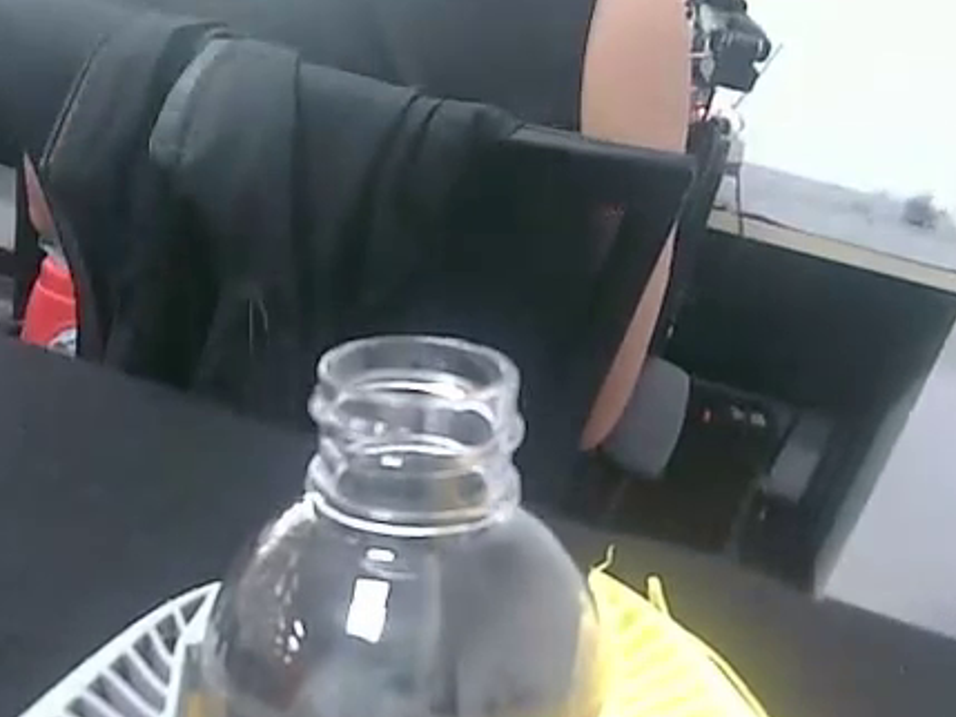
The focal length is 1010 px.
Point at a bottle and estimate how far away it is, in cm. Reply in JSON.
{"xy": [402, 671], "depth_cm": 9.4}
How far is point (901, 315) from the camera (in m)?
1.730
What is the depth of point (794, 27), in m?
1.801
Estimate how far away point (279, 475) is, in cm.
45.6
